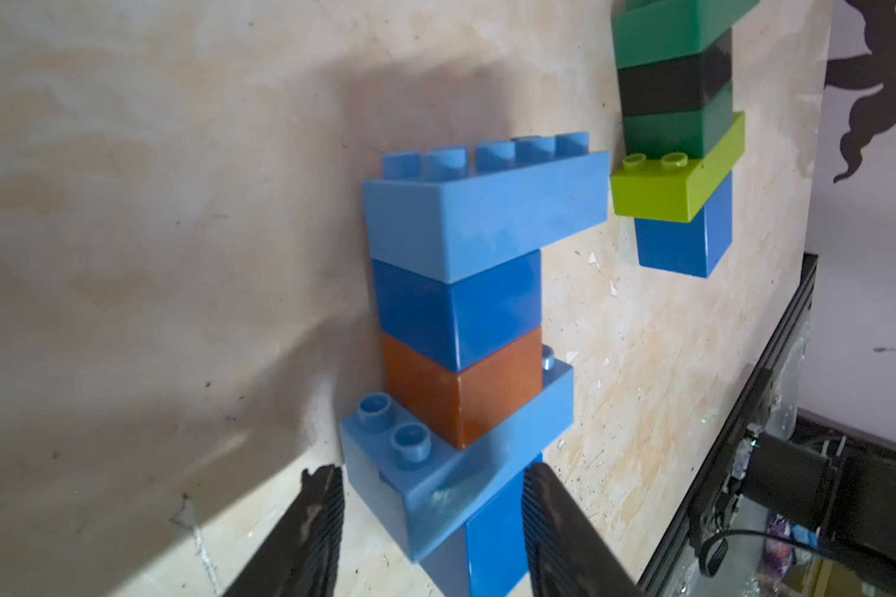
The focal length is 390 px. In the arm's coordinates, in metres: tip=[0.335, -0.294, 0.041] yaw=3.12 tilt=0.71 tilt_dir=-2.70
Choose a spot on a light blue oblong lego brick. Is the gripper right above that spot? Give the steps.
Light blue oblong lego brick: pixel (421, 499)
Spot straight below the gripper: (428, 489)
Offset right in the image ≈ -0.006 m
Offset up in the image ≈ 0.005 m, ignoring height (the point only appears below the landing spot because of the viewpoint)
Image right, in the arm's axes = (cos(yaw), sin(yaw)) = (cos(3.12), sin(3.12)) = (-1.000, 0.022)
Image up, in the arm's axes = (-sin(yaw), cos(yaw)) = (-0.022, -1.000)
Move = offset right * image right + offset up * image up = -0.006 * (-1.000, 0.022) + 0.005 * (-0.022, -1.000) = (0.006, -0.005) m
New position = tip + move = (0.335, -0.294) + (0.006, -0.005) = (0.341, -0.299) m
Length of the move = sqrt(0.006^2 + (-0.005)^2) = 0.008 m
Lined up (within 0.02 m)? 0.008 < 0.02, so yes
